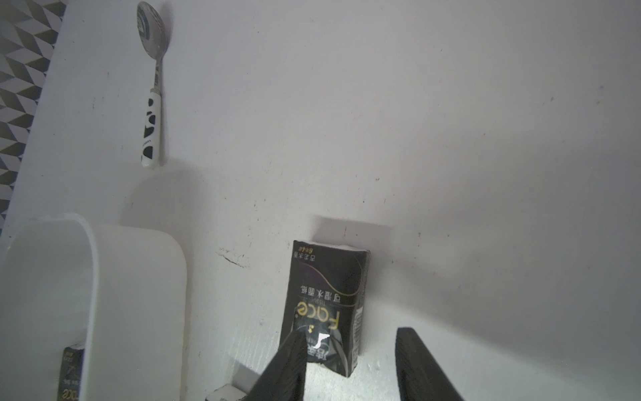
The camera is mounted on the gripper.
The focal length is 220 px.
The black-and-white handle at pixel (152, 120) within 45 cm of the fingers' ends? yes
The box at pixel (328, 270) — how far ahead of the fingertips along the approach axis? 33 mm
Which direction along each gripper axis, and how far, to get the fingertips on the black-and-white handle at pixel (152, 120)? left 193 mm, up 59 mm, forward 184 mm
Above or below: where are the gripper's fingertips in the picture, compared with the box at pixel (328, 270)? below
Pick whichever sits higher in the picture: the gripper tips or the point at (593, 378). the gripper tips
